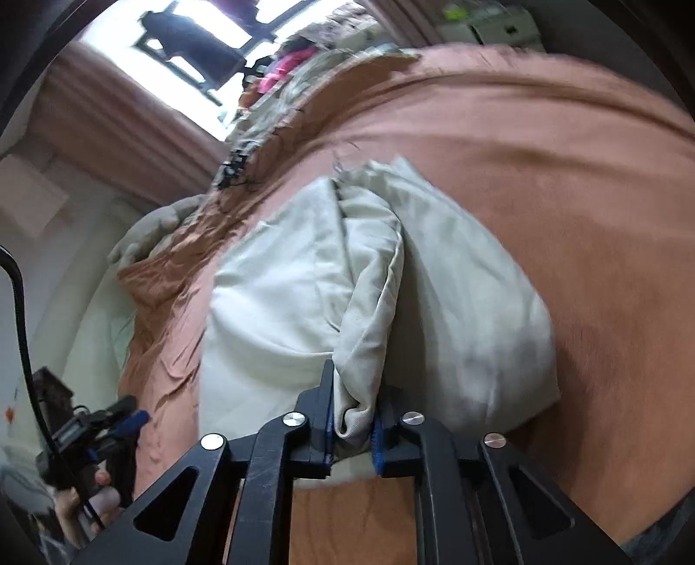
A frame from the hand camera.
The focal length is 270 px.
proximity winner the cloth located at 369,313 vs the surface at 491,507: the surface at 491,507
closer: the surface at 411,432 or the surface at 537,369: the surface at 411,432
the surface at 192,217 vs the surface at 253,100 closest: the surface at 192,217
farthest of the surface at 274,441 and the surface at 138,314: the surface at 138,314
